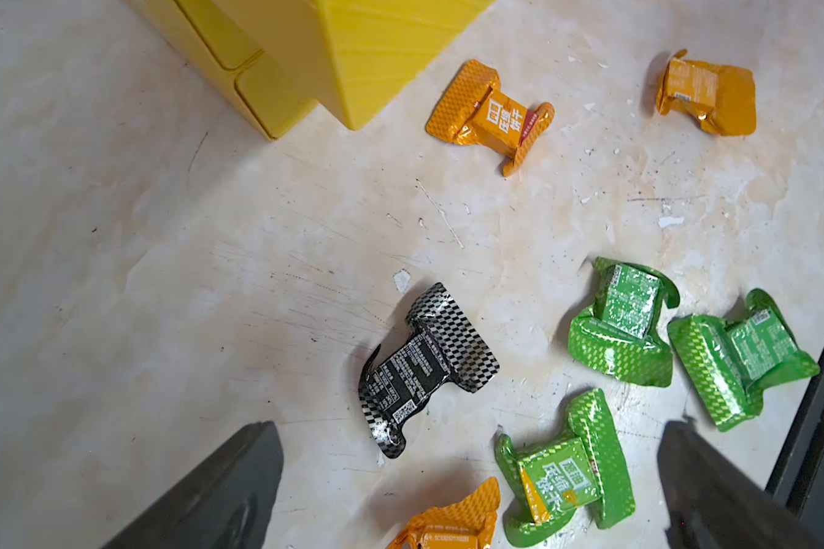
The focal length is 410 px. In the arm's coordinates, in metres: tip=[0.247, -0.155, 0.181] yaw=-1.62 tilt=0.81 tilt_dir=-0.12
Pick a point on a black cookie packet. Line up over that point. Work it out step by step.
Black cookie packet: at (444, 354)
Going straight down, the gripper lands at: (439, 398)
Gap right in the image: about 0.003 m
Gap up in the image: about 0.024 m
Image right, in the arm's axes = (cos(yaw), sin(yaw)) = (cos(-1.62), sin(-1.62)) = (-0.049, -0.999)
Image up, in the arm's axes = (-sin(yaw), cos(yaw)) = (0.999, -0.049)
Move = gap right * image right + gap up * image up = 0.003 * (-0.049, -0.999) + 0.024 * (0.999, -0.049) = (0.024, -0.004) m
Goal = tip + move = (0.247, -0.155) + (0.024, -0.004) = (0.271, -0.159) m
Length of the move = sqrt(0.024^2 + (-0.004)^2) = 0.024 m
Already lined up (within 0.02 m)? 0.024 >= 0.02, so no
